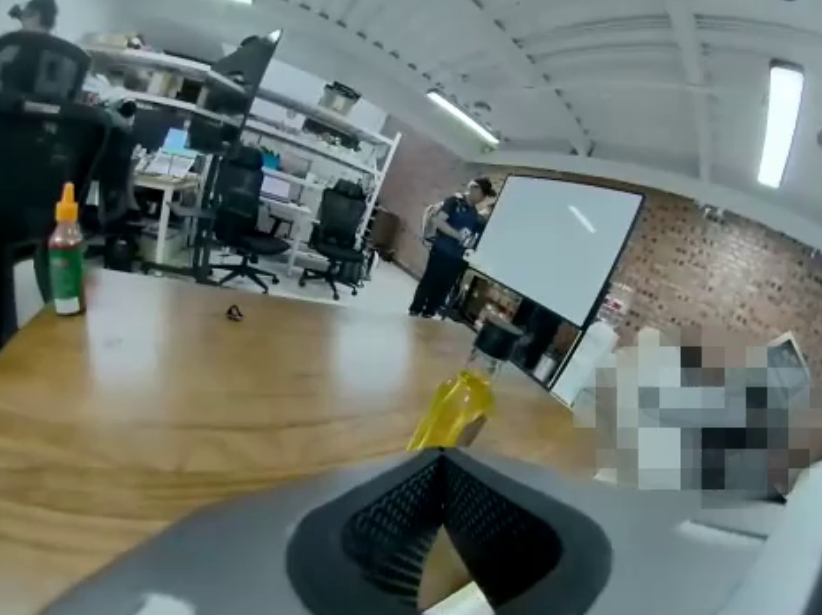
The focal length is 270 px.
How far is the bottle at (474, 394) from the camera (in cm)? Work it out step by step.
True size ≈ 4.4 cm
Endpoints: (446, 380), (491, 404)
Apparent size = √((491 - 446)² + (404 - 380)²) = 51 px
Distance from the camera = focal length × true size / apparent size = 270 × 4.4 / 51 = 23.3 cm
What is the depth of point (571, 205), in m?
1.655
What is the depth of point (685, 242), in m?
2.101
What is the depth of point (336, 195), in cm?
257.7
